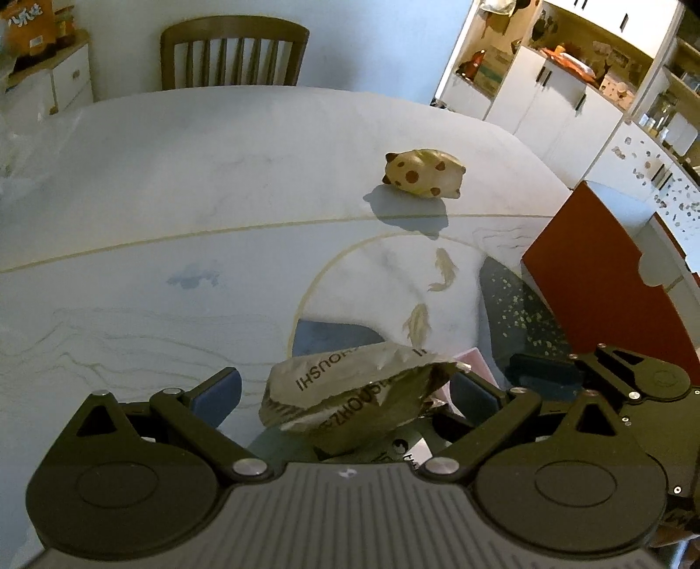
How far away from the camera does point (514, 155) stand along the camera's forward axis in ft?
1.575

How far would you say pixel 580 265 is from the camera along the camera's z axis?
9.26 inches

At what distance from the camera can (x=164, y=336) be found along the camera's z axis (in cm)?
16.8

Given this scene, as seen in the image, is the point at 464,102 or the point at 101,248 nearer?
the point at 101,248

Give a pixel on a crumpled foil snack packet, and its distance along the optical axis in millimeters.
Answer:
(350, 394), 120 millimeters

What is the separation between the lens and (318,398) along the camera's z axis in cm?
11.9

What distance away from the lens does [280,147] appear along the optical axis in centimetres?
30.4

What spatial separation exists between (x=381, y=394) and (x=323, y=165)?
0.800 feet

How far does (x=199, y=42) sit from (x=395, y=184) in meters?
0.874

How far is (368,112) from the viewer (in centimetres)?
40.7

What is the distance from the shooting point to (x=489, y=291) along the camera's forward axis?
0.848 ft

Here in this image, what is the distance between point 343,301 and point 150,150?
9.72 inches

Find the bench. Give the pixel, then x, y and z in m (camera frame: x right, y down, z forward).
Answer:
[175,175], at (-0.153, -0.101, 0.247)

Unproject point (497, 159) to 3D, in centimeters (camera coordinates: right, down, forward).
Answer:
(22.9, -20.3, 44.1)

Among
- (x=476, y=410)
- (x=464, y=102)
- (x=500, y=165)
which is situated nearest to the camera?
(x=476, y=410)

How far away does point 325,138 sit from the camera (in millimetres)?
334

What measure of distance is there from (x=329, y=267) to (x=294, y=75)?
0.921 meters

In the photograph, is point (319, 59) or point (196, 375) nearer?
point (196, 375)

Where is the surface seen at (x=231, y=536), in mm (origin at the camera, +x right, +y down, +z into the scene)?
(-19, 40, 39)
